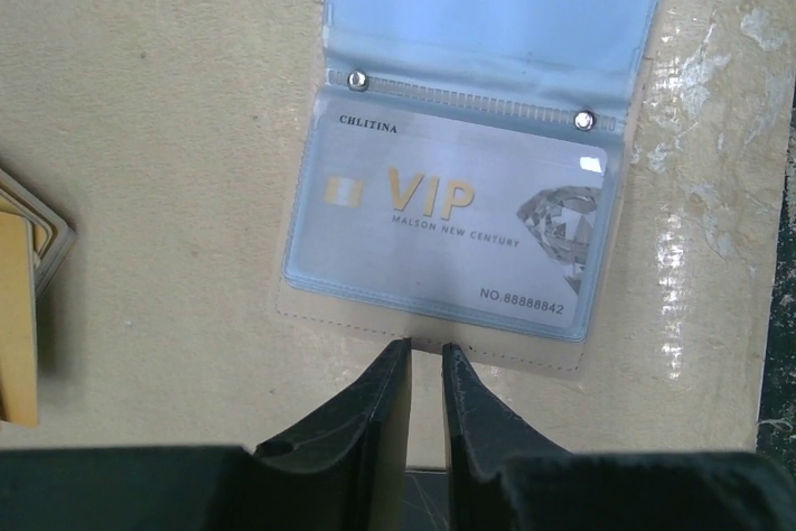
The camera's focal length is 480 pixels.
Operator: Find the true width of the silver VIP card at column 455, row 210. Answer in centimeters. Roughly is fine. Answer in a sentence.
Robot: From the image, the width of the silver VIP card at column 455, row 210 is estimated at 6 centimeters.
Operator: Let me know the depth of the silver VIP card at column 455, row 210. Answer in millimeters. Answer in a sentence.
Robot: The camera is separated from the silver VIP card at column 455, row 210 by 150 millimeters.
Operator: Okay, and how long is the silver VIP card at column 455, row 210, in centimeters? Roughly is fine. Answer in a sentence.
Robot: Measured along its longest side, the silver VIP card at column 455, row 210 is about 10 centimeters.
